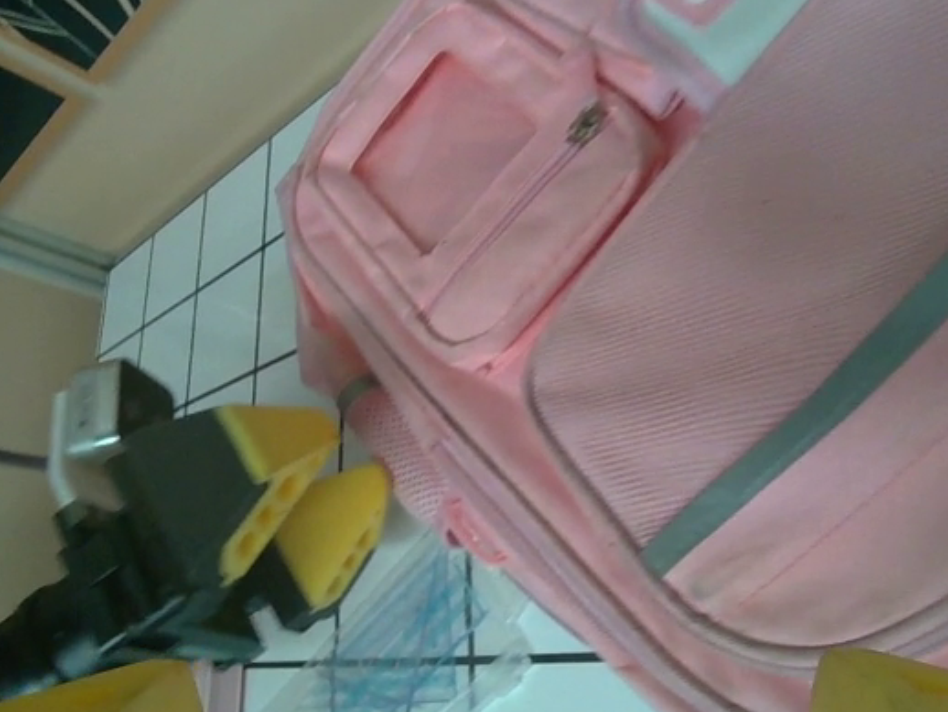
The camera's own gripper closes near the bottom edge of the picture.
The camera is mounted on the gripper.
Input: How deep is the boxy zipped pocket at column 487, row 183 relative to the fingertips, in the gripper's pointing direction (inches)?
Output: The boxy zipped pocket at column 487, row 183 is 9.0in ahead.
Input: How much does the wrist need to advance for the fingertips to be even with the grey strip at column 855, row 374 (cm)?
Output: Close to 9.3cm.
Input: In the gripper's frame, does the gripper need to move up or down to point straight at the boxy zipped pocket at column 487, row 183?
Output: It's up in the gripper's frame.
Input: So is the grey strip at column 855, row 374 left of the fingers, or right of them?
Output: For the grey strip at column 855, row 374, it's right.
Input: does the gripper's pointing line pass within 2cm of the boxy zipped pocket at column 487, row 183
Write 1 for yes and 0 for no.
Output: 0
